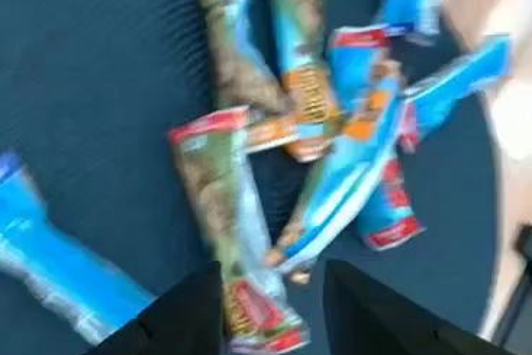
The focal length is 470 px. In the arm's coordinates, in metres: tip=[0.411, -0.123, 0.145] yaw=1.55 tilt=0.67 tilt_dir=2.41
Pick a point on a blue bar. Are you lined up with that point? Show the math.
Blue bar: at (35, 249)
Spot straight below the gripper: (129, 277)
Gap right in the picture ~ -0.044 m
Gap up in the picture ~ 0.012 m
Picture right, in the arm's axes = (cos(yaw), sin(yaw)) = (cos(1.55), sin(1.55)) = (0.021, 1.000)
Picture up, in the arm's axes = (-sin(yaw), cos(yaw)) = (-1.000, 0.021)
Move = gap right * picture right + gap up * picture up = -0.044 * (0.021, 1.000) + 0.012 * (-1.000, 0.021) = (-0.013, -0.044) m
Target = tip + move = (0.411, -0.123) + (-0.013, -0.044) = (0.398, -0.167) m
Distance to move = sqrt((-0.013)**2 + (-0.044)**2) = 0.046 m
Lined up (within 0.02 m)? 0.046 >= 0.02, so no
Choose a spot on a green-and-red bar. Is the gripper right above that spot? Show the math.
Green-and-red bar: at (234, 219)
Spot straight below the gripper: (129, 277)
Gap right in the picture ~ 0.049 m
Gap up in the picture ~ 0.029 m
Picture right, in the arm's axes = (cos(yaw), sin(yaw)) = (cos(1.55), sin(1.55)) = (0.021, 1.000)
Picture up, in the arm's axes = (-sin(yaw), cos(yaw)) = (-1.000, 0.021)
Move = gap right * picture right + gap up * picture up = 0.049 * (0.021, 1.000) + 0.029 * (-1.000, 0.021) = (-0.028, 0.050) m
Target = tip + move = (0.411, -0.123) + (-0.028, 0.050) = (0.383, -0.073) m
Distance to move = sqrt((-0.028)**2 + 0.050**2) = 0.057 m
Lined up (within 0.02 m)? 0.057 >= 0.02, so no
